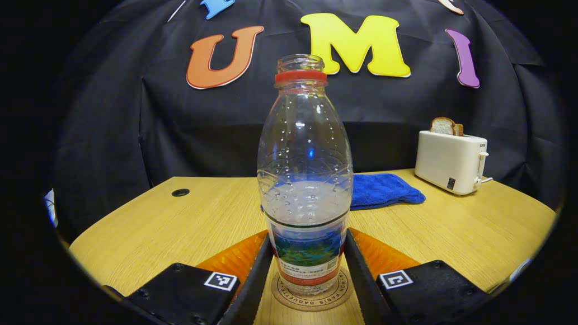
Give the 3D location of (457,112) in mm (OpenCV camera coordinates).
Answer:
(561, -196, 378)

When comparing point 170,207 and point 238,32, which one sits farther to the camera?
point 238,32

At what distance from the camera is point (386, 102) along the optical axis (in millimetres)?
402

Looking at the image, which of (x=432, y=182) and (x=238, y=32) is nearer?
(x=432, y=182)

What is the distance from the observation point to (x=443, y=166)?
0.943 feet

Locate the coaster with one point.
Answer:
[311, 297]

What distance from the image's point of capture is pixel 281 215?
0.321ft

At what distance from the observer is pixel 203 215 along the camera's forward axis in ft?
0.981

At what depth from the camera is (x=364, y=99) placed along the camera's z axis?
1.342 ft

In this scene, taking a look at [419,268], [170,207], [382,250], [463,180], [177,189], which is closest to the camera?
[419,268]

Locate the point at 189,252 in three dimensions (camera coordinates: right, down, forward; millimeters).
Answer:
(-141, 138, 188)

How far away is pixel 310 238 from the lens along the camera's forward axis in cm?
9.7

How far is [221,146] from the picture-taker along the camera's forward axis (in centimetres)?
49.5

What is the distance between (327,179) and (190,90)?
22.12 inches

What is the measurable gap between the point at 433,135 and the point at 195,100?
66.1 cm

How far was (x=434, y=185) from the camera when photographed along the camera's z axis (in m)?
0.323

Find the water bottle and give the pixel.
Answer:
[305,179]

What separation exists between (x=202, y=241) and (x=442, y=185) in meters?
0.481

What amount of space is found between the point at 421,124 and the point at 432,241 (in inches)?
15.79
